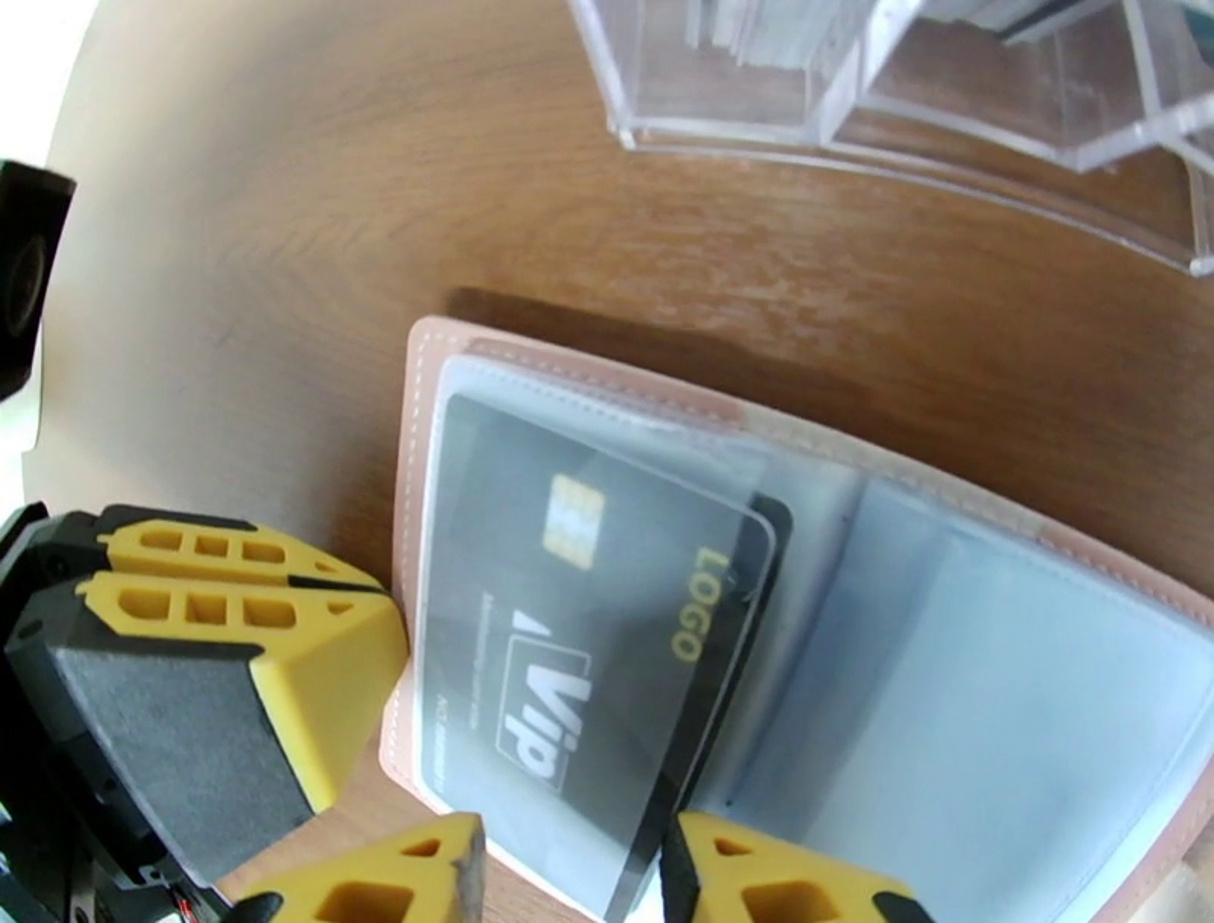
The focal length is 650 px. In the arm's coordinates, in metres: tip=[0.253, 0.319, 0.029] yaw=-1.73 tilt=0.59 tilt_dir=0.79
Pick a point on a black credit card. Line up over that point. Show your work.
Black credit card: pixel (607, 638)
Spot straight below the gripper: (625, 805)
Gap right in the image ≈ -0.003 m
Gap up in the image ≈ 0.029 m
Image right, in the arm's axes = (cos(yaw), sin(yaw)) = (cos(-1.73), sin(-1.73)) = (-0.159, -0.987)
Image up, in the arm's axes = (-sin(yaw), cos(yaw)) = (0.987, -0.159)
Move = gap right × image right + gap up × image up = -0.003 × (-0.159, -0.987) + 0.029 × (0.987, -0.159) = (0.029, -0.002) m
Target = tip + move = (0.253, 0.319) + (0.029, -0.002) = (0.282, 0.317) m
Distance to move = √(0.029² + (-0.002)²) = 0.029 m
Lined up before the move (within 0.02 m)? 0.029 ≥ 0.02, so no
